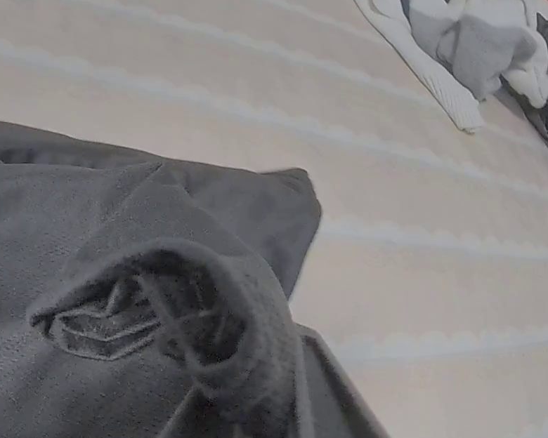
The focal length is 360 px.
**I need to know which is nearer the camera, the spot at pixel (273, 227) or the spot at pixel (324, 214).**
The spot at pixel (273, 227)

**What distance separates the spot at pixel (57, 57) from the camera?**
Approximately 20.4 centimetres

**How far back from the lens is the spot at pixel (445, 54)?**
Approximately 34.7 centimetres

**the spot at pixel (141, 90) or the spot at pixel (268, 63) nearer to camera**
The spot at pixel (141, 90)

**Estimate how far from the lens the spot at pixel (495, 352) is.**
Approximately 24.4 centimetres

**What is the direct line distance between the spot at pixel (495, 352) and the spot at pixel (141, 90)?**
Approximately 31.2 centimetres

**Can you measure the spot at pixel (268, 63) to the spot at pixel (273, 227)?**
Approximately 15.1 centimetres

